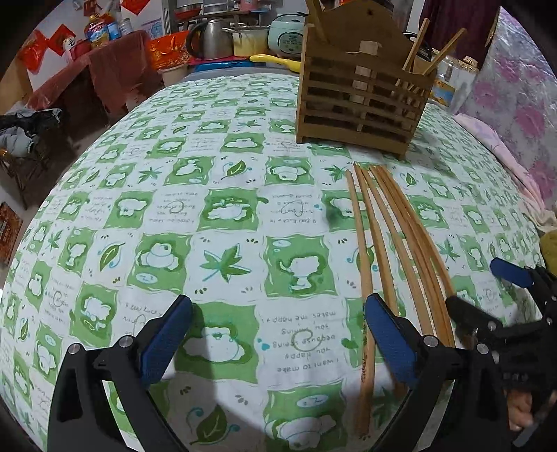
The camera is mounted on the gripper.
Which has the larger depth value, the spot at pixel column 340, row 271 or the spot at pixel column 234, row 97?

I think the spot at pixel column 234, row 97.

Distance of the spot at pixel column 273, row 60 relative to the slatted wooden utensil holder near column 362, row 93?

My estimate is 56.9 centimetres.

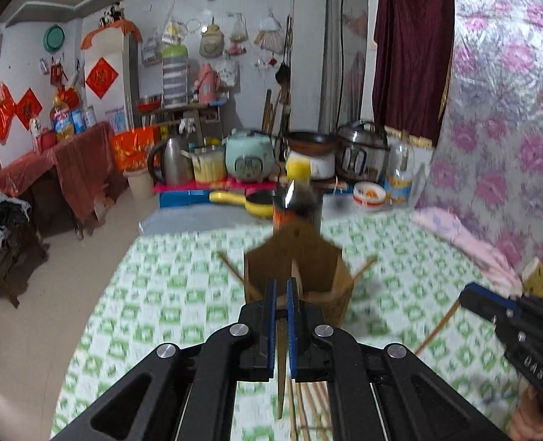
Which has the larger depth value, the spot at pixel column 160, row 250 or the brown wooden utensil holder near column 300, row 267?

I think the spot at pixel column 160, row 250.

Distance of the brown wooden utensil holder near column 300, row 267 relative to the bowl near column 370, row 195?

My estimate is 57.9 centimetres.

